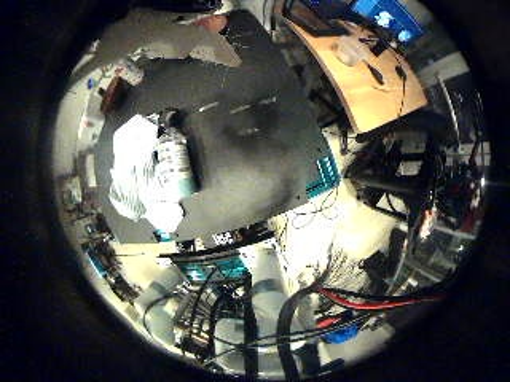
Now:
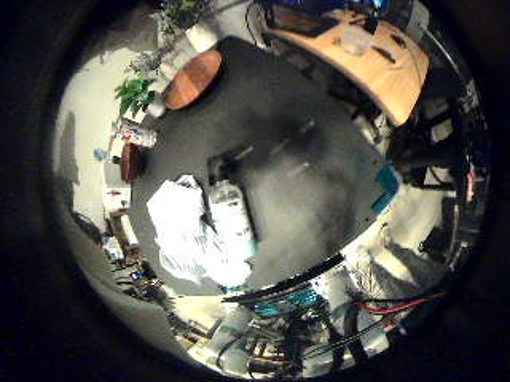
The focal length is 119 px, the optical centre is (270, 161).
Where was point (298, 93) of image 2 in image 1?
[274, 73]
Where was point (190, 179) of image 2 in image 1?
[156, 118]
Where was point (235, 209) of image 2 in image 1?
[179, 150]
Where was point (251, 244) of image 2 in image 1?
[187, 188]
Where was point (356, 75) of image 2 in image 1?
[334, 77]
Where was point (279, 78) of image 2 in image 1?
[264, 57]
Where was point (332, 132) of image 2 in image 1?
[288, 113]
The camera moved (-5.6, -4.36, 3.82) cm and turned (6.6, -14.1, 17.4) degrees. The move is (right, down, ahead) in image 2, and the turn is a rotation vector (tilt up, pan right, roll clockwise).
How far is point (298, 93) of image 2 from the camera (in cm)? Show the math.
Same point in image 1: (274, 73)
Lens distortion: too large to triangulate
Estimated depth ≈ 27.3 cm
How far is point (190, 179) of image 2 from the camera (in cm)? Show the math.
Same point in image 1: (156, 118)
Lens distortion: too large to triangulate
Estimated depth ≈ 28.8 cm
